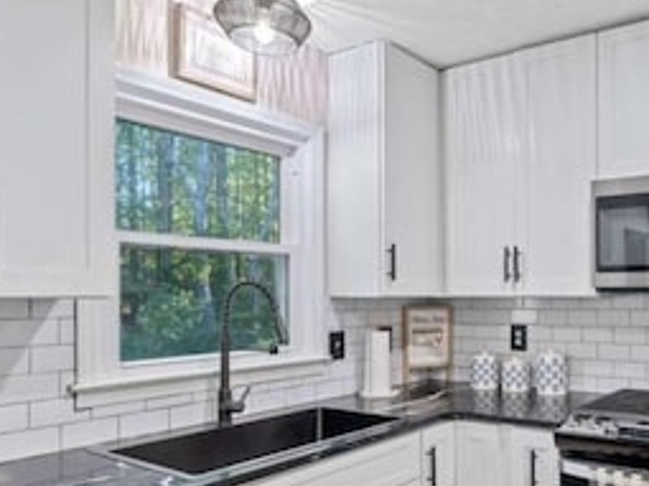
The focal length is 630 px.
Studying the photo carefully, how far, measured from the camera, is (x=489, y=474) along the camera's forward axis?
2.29m

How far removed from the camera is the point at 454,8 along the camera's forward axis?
2432mm

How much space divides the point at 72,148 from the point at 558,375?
6.37 feet

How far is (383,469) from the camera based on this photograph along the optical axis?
213cm

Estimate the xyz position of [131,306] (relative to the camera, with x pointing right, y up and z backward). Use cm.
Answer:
(-60, -24, -243)

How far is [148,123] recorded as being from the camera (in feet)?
8.36

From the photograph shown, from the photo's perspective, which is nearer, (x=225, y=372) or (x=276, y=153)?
(x=225, y=372)

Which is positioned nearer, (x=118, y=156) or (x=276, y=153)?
(x=118, y=156)

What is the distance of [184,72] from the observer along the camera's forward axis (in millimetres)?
2506

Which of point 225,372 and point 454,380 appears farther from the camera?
point 454,380

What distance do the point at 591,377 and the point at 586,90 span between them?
1.25 meters

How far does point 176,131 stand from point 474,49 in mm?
1253

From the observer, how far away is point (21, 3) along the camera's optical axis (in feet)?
6.10

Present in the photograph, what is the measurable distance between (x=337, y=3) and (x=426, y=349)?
5.08ft

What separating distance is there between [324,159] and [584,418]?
1.63 m

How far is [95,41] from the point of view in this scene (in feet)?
6.47

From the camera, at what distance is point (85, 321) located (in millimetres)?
2210

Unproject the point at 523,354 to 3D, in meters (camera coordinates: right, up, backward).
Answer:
(0.96, -0.54, -2.85)

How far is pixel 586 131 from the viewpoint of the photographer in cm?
243

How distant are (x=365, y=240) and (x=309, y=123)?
1.82 feet

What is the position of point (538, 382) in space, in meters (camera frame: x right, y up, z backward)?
(0.97, -0.64, -2.67)
